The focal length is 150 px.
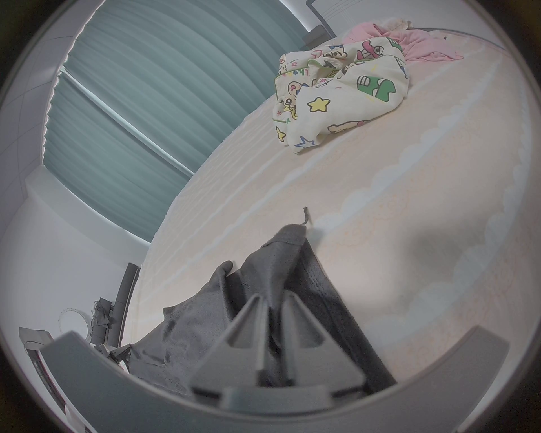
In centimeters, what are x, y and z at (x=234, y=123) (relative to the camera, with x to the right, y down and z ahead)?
(-33.6, -87.8, 122.2)

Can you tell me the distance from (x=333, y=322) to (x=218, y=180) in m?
0.390

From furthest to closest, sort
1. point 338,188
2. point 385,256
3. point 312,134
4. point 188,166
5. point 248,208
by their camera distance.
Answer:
1. point 188,166
2. point 248,208
3. point 312,134
4. point 338,188
5. point 385,256

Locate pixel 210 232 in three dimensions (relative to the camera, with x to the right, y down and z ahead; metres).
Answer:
(-0.100, 0.026, 0.235)

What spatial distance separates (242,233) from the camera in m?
0.167

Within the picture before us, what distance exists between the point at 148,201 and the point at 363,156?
2221 millimetres

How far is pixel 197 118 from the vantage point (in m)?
1.114

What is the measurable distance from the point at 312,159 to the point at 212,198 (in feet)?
0.846

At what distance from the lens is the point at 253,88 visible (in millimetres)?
1037

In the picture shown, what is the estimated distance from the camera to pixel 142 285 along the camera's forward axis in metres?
0.508

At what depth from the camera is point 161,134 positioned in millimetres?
1108

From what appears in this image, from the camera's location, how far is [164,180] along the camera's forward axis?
1447mm

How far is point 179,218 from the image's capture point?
1.726ft

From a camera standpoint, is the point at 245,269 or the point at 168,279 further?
the point at 168,279

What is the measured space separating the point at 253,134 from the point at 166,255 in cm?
46.5

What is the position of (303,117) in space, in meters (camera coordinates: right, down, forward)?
(0.036, -0.105, 0.133)

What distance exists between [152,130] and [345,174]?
5.686ft

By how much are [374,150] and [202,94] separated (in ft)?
4.965

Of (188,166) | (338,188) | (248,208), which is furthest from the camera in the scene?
(188,166)

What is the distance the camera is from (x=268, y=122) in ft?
1.268

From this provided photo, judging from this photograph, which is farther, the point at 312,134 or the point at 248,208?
the point at 248,208

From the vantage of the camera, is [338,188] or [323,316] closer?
[323,316]

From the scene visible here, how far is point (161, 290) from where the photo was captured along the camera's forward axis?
0.919 feet
